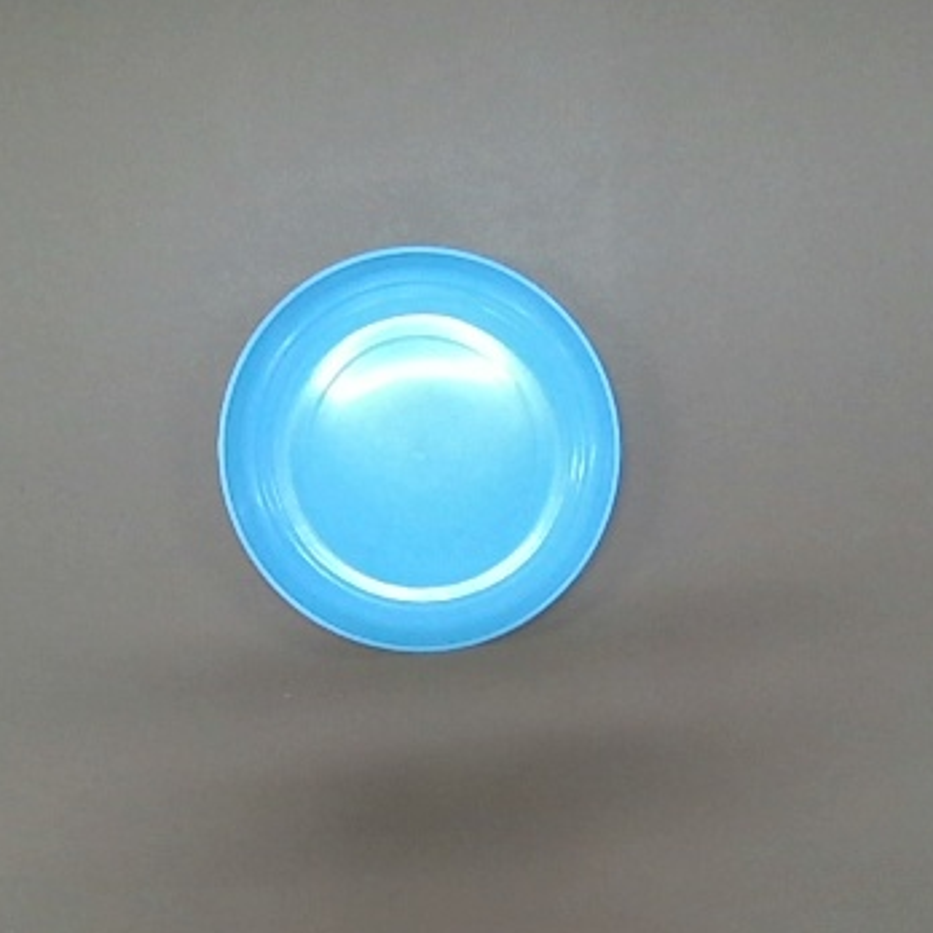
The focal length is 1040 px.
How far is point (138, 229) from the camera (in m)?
0.517
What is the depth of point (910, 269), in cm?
51.5
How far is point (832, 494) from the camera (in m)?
0.534
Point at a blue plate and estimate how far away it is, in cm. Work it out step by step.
Position in the image: (416, 438)
Opposite edges: (419, 247), (419, 650)
Size in the image = 650 - 247 = 403 px
Physical size ≈ 19.7 cm
Depth = focal length * physical size / size in the image = 1040 * 19.7 / 403 = 50.8 cm
